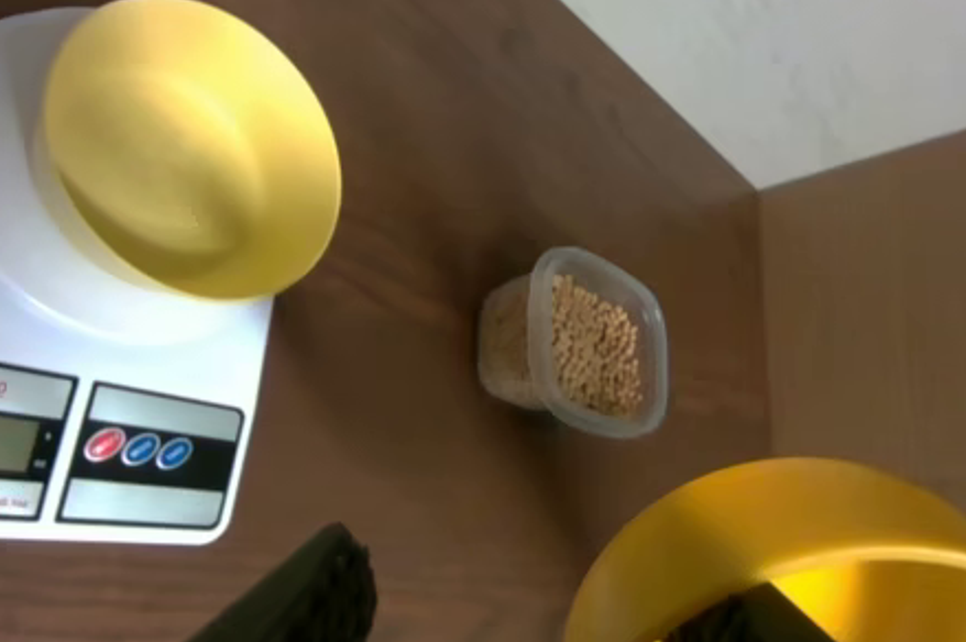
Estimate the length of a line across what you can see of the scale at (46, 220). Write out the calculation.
Real size ≈ 20.7 cm
Endpoints: (36, 540), (53, 9)
Size in pixels = √((53 − 36)² + (540 − 9)²) = 531 px
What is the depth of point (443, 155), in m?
0.51
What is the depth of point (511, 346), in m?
0.47
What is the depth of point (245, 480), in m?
0.35
